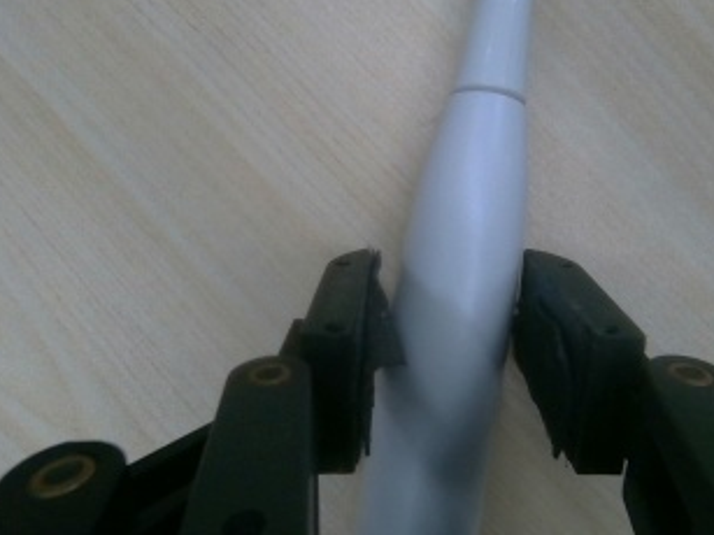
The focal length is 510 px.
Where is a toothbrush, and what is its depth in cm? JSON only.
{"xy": [454, 294], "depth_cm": 8.3}
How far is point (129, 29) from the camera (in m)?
0.12
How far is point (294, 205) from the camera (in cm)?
12.2
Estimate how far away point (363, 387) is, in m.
0.07
